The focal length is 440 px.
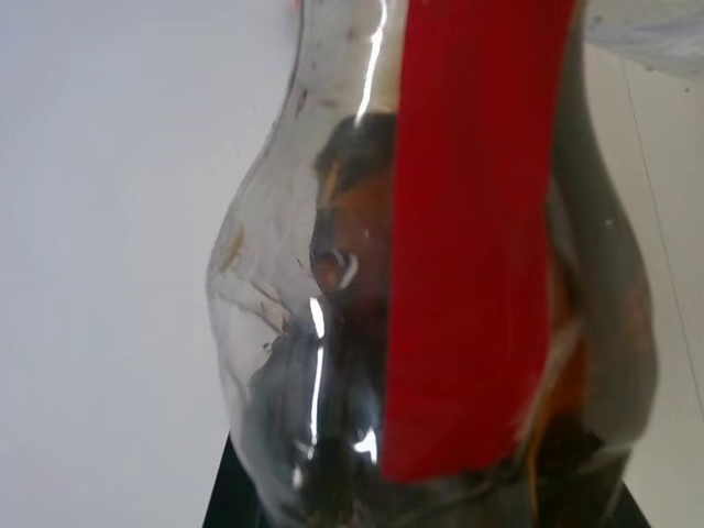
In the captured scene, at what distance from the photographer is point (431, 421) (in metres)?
0.067

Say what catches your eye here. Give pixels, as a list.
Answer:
- dark drink [352, 253]

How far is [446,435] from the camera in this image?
0.064 meters

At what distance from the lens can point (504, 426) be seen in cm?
6.6

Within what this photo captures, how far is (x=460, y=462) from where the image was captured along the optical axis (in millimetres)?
59
